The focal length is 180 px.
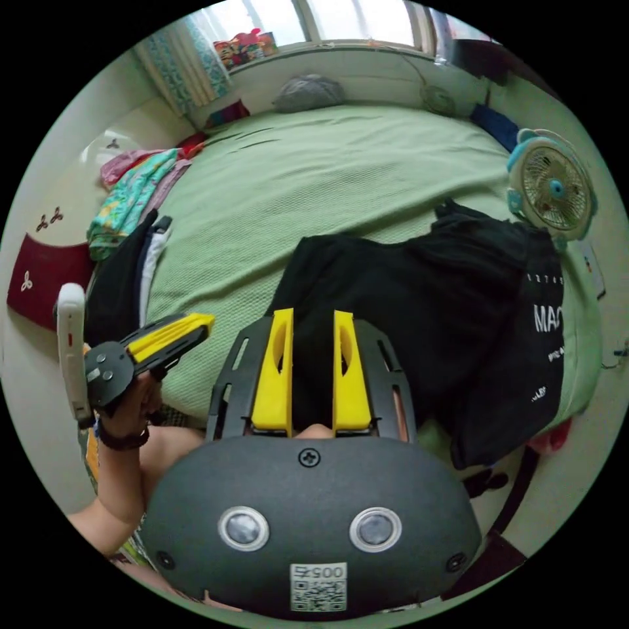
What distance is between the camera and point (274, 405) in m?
0.07

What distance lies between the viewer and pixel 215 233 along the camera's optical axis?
0.33 m

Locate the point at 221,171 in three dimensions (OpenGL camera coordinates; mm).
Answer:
(-317, 485, -442)

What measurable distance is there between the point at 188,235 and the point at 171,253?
2.31 inches

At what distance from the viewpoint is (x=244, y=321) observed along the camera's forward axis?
272 mm

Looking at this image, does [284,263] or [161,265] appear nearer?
[284,263]

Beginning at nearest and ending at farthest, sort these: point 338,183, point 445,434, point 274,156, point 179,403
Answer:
point 445,434 < point 179,403 < point 338,183 < point 274,156

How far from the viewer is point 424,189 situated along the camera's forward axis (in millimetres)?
273

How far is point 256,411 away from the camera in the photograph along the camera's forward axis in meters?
0.06

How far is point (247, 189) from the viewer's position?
36.2cm

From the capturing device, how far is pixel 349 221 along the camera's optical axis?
269 mm

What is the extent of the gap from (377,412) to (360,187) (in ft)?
1.29

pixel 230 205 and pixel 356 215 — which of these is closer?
pixel 356 215

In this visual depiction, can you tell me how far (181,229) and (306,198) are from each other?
1.100 feet

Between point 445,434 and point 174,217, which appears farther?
point 174,217

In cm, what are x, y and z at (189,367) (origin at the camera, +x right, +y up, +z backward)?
(-22.4, -8.6, -27.0)

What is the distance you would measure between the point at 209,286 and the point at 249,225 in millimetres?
142

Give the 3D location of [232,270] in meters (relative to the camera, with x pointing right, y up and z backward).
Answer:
(-0.149, 0.085, -0.300)

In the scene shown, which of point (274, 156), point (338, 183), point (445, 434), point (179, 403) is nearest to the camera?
point (445, 434)

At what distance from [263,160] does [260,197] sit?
21.0 cm

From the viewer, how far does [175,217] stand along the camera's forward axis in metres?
0.40

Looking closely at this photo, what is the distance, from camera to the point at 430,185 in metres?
0.27

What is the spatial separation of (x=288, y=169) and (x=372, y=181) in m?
0.21
